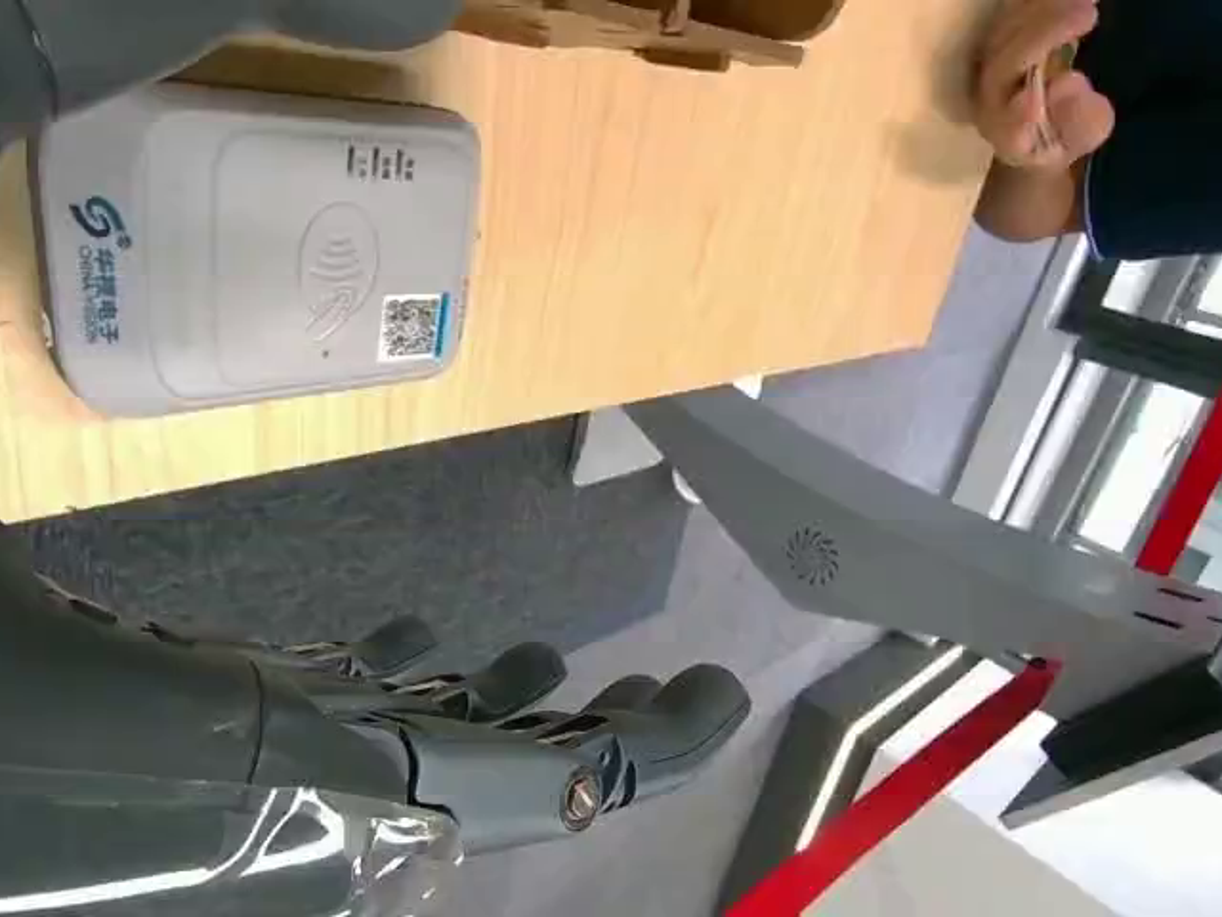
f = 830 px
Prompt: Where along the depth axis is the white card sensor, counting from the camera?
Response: 0.23 metres

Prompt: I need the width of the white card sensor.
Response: 0.09 metres

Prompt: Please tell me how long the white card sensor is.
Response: 0.13 metres

